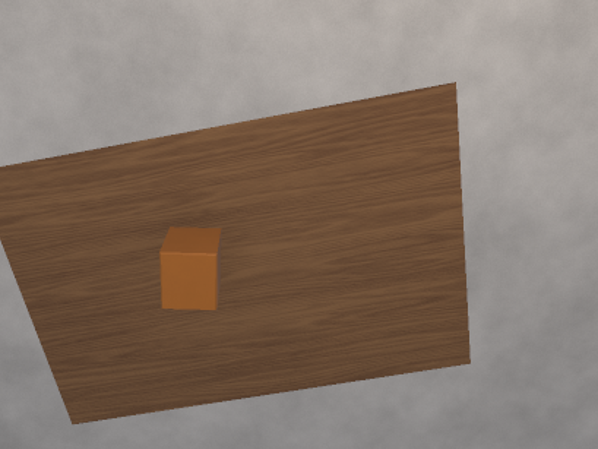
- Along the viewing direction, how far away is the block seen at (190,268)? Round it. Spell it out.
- Thirty centimetres.
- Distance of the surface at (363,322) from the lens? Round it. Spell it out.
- Thirty-eight centimetres.
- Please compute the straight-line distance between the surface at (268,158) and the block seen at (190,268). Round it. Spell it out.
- Nine centimetres.
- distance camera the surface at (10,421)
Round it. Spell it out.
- Thirty-nine centimetres.
